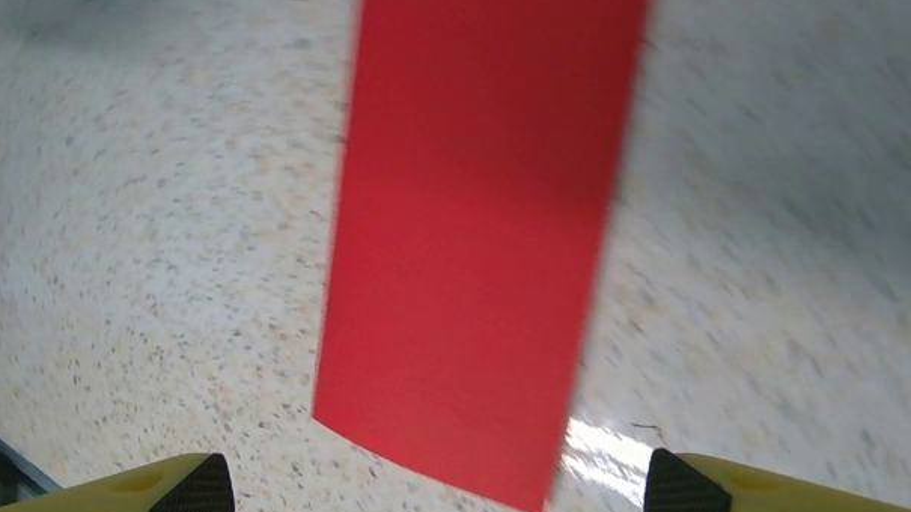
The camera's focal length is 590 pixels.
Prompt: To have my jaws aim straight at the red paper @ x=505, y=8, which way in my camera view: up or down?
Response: Up.

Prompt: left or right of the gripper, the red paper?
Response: That's right.

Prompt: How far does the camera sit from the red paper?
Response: Roughly 17.8cm from the viewpoint.

